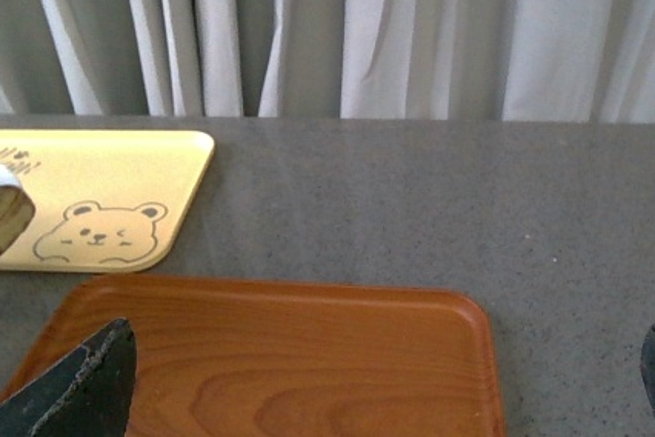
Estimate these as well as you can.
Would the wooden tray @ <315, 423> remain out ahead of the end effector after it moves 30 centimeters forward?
nope
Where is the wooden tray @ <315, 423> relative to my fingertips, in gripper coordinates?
2.2 centimeters to the left / 23.0 centimeters down / 17.5 centimeters forward
